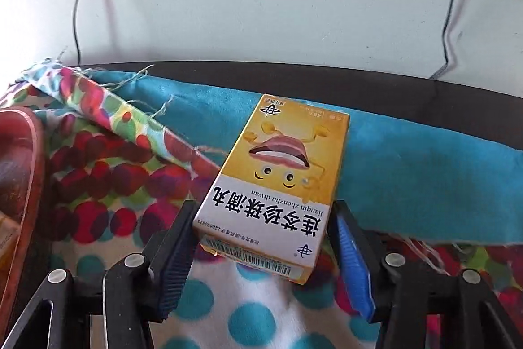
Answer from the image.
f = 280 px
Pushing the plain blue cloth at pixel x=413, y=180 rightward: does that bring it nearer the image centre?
No.
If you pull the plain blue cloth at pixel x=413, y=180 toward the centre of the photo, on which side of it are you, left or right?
Left.
